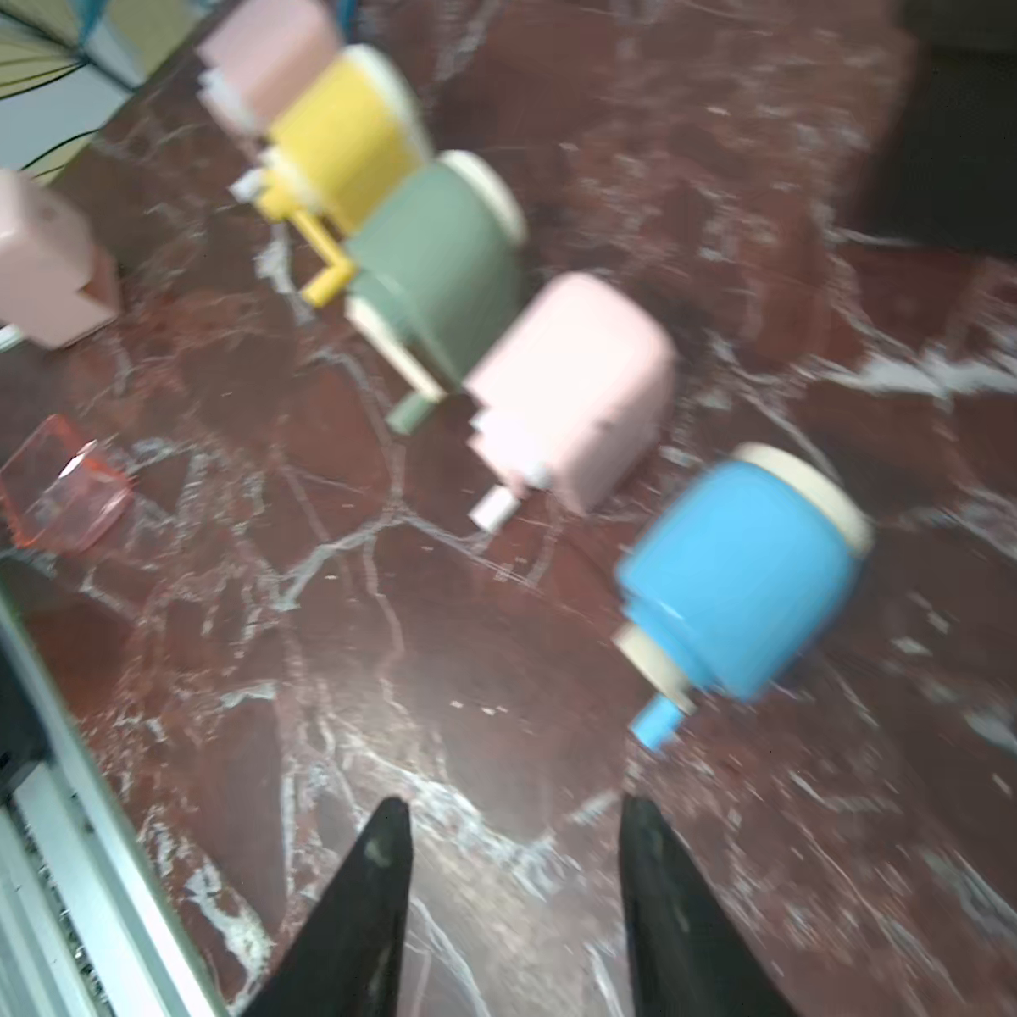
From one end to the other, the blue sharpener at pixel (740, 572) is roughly 8 cm.
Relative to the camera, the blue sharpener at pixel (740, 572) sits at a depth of 17 cm.
